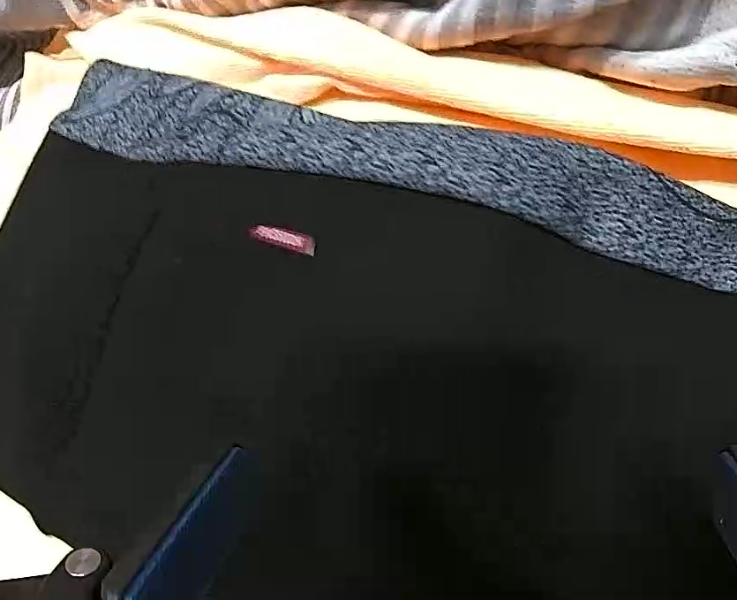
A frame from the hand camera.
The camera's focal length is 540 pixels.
Query: I'd like the distance from the camera to point <531, 403>. Tell me briefly.
Result: 16.8 centimeters.
Query: Which is farther out, point <338, 458> or point <458, 57>? Tell me briefly.
Result: That's point <458, 57>.
Query: quick q: point <410, 349> farther from cam than point <157, 125>?
Result: no
Query: What's the camera depth reading for point <167, 281>? Tell me briefly.
Result: I'd estimate 20.6 centimeters.
Query: Need depth of point <677, 146> from the camera. Tell me briefly.
Result: Depth: 19.0 centimeters.
Query: how far is it point <157, 125> to point <458, 57>
Tell me briefly.
Result: About 13.2 centimeters apart.
